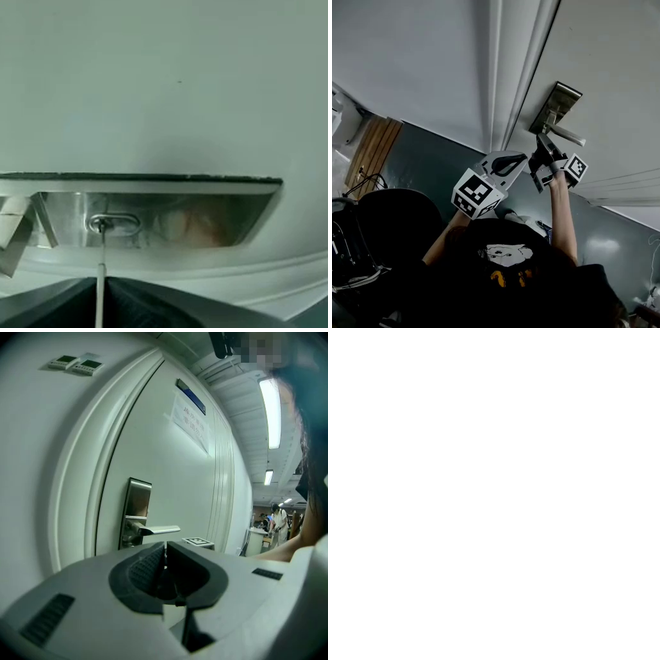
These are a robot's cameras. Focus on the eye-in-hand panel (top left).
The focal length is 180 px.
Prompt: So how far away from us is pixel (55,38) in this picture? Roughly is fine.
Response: 7 cm or so.

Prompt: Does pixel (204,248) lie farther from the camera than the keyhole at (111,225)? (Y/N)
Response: Y

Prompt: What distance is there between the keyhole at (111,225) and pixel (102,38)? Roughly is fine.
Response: Estimated: 12 cm.

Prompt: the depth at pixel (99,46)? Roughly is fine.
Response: Approximately 8 cm.

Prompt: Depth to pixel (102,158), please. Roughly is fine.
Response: Maybe 11 cm.

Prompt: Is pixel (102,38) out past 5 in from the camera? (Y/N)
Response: N

